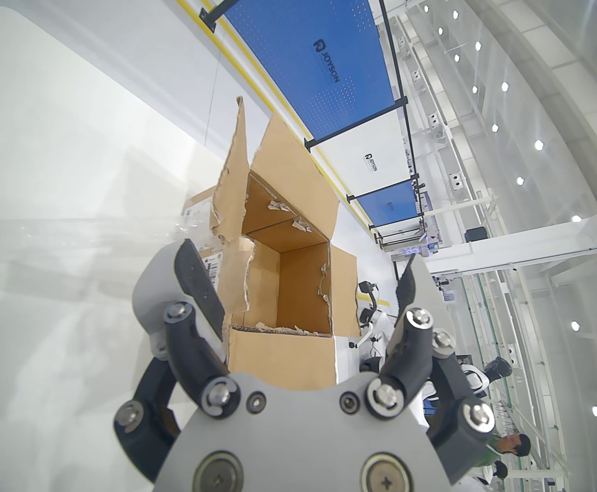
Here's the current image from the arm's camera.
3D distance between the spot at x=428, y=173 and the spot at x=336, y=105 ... 13.3 feet
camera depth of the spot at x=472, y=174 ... 17.3 feet
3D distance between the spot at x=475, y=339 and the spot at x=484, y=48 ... 21.7 feet
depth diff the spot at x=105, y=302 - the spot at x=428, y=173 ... -16.4 feet
